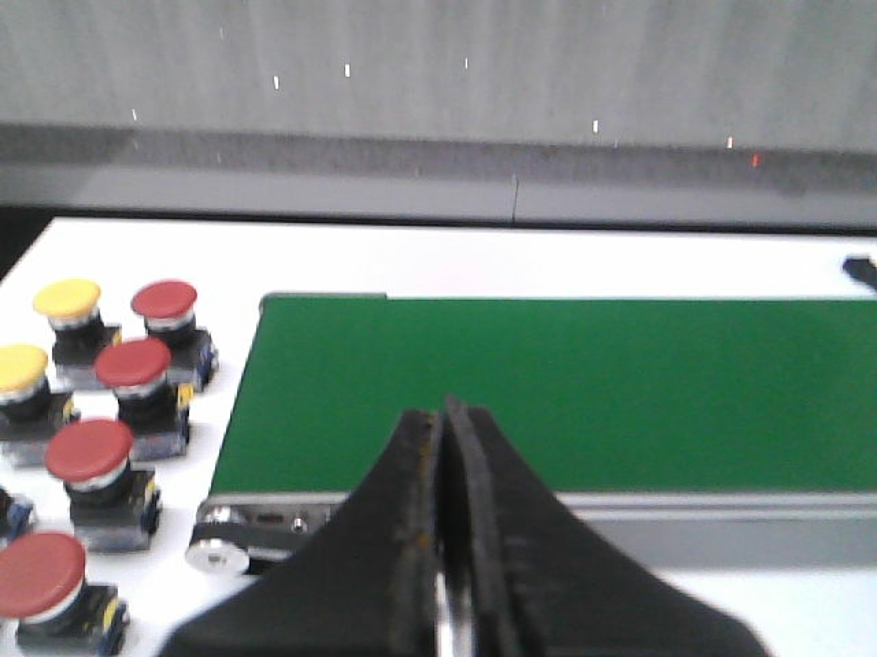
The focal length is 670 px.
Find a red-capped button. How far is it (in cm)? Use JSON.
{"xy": [41, 564], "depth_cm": 27.5}
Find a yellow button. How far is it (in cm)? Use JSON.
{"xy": [65, 300], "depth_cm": 40.3}
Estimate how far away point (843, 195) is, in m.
0.599
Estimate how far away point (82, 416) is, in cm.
43.0
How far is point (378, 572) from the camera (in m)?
0.066
